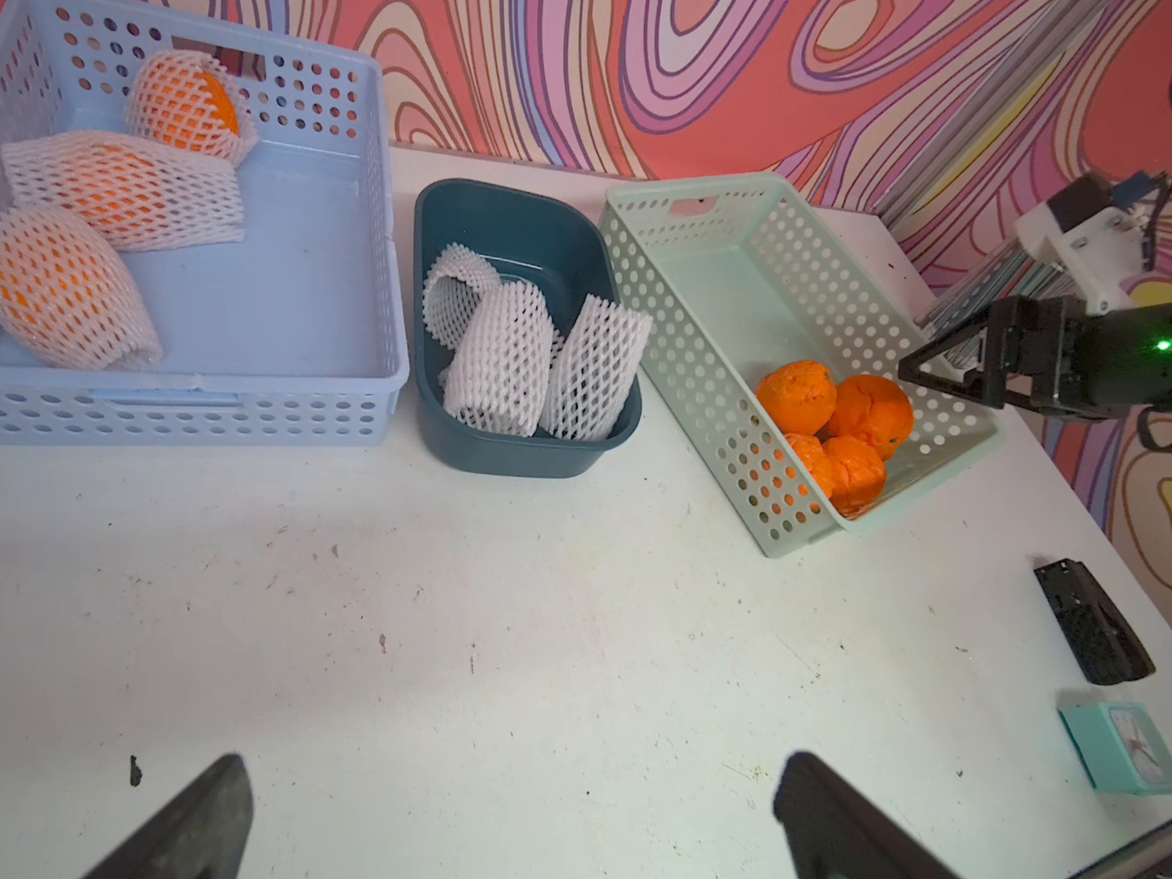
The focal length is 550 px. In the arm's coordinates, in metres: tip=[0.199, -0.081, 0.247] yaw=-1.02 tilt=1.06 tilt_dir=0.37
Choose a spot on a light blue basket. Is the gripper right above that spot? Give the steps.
Light blue basket: pixel (276, 312)
Going straight down, the gripper lands at: (380, 825)
Error right in the image ≈ -0.119 m
Error up in the image ≈ 0.316 m
Image right, in the arm's axes = (cos(yaw), sin(yaw)) = (cos(-1.02), sin(-1.02)) = (0.523, -0.852)
Image up, in the arm's axes = (-sin(yaw), cos(yaw)) = (0.852, 0.523)
Move = error right · image right + error up · image up = -0.119 · (0.523, -0.852) + 0.316 · (0.852, 0.523) = (0.207, 0.267) m
New position = tip + move = (0.199, -0.081) + (0.207, 0.267) = (0.406, 0.186) m
Distance to move = √(0.207² + 0.267²) = 0.338 m
Lined up (within 0.02 m)? 0.338 ≥ 0.02, so no
